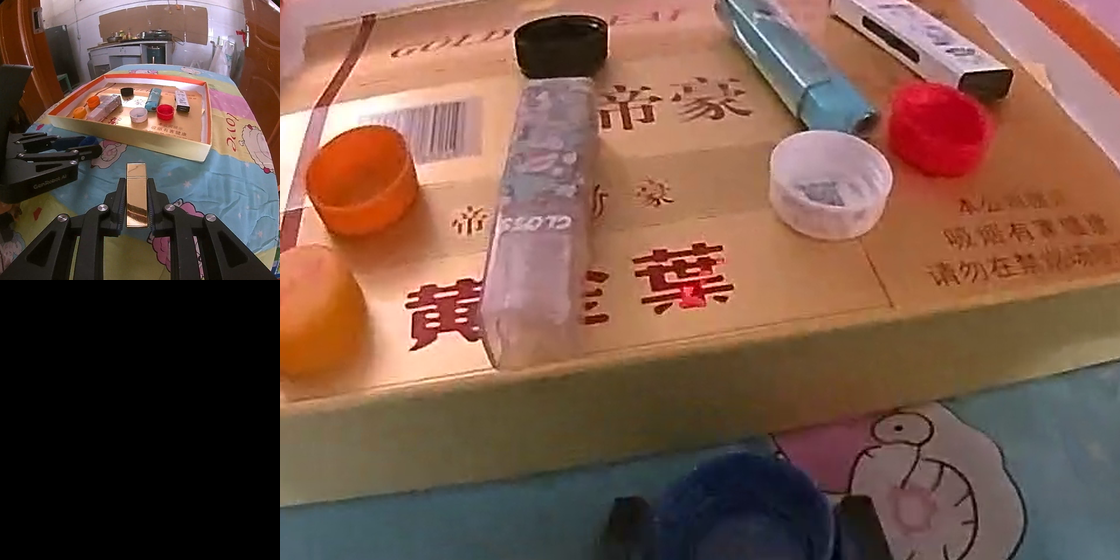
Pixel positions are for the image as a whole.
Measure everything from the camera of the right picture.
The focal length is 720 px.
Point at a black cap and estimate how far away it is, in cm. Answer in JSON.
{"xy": [562, 46], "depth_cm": 20.2}
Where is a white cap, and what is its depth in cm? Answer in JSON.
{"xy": [831, 184], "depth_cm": 17.4}
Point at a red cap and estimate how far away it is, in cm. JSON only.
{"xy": [938, 127], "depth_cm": 20.0}
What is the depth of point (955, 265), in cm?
17.5
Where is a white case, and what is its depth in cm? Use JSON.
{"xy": [919, 40], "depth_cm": 22.4}
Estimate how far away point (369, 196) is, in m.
0.170
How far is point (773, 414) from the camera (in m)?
0.134
